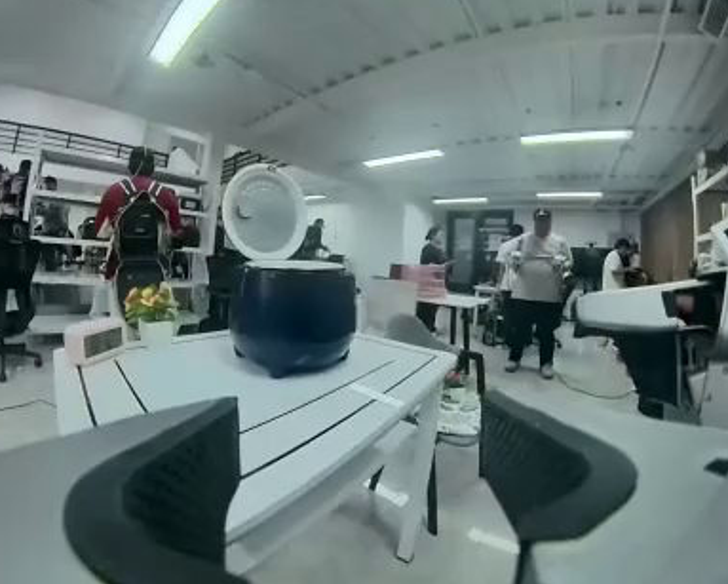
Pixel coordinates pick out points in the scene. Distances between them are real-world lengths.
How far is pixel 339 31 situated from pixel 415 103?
4.407 feet

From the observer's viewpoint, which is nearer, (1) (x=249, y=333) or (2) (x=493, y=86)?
(1) (x=249, y=333)

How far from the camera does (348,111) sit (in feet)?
10.403

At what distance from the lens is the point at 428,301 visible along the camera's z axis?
2251 millimetres

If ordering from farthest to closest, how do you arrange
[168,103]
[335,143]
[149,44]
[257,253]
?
[335,143], [168,103], [149,44], [257,253]

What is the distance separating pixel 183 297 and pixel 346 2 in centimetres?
365.3

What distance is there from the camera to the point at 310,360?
22.78 inches

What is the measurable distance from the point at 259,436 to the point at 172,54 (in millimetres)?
2698

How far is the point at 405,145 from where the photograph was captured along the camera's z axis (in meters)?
4.123

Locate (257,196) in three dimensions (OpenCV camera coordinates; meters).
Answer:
(-0.285, -0.250, 0.709)

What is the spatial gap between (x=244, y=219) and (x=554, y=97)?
11.147ft

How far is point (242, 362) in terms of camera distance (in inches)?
24.17

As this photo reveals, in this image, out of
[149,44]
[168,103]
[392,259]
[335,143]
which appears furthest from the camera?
[392,259]

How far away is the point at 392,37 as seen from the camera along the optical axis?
6.056ft

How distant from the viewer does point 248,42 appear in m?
1.891

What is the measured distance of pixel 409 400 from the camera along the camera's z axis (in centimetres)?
51.3

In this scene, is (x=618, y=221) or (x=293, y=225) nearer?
(x=293, y=225)

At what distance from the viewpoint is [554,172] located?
4.351 meters

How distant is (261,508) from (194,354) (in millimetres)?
466

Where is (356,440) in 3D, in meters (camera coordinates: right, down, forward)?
(-0.011, 0.210, 0.387)

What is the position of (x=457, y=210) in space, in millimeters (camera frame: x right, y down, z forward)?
(1914, -1657, 5537)

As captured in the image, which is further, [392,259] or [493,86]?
[392,259]

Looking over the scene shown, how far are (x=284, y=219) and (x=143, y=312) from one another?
0.440m
